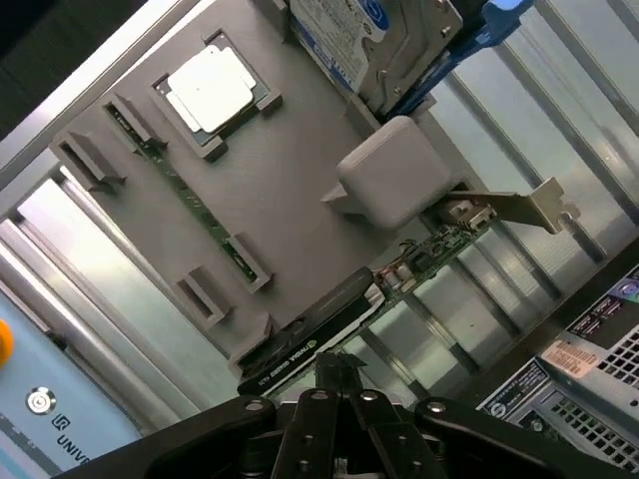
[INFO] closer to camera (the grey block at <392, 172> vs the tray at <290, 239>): grey block
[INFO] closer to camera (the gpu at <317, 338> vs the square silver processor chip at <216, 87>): gpu
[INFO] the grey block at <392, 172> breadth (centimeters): 3
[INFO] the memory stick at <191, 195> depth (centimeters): 25
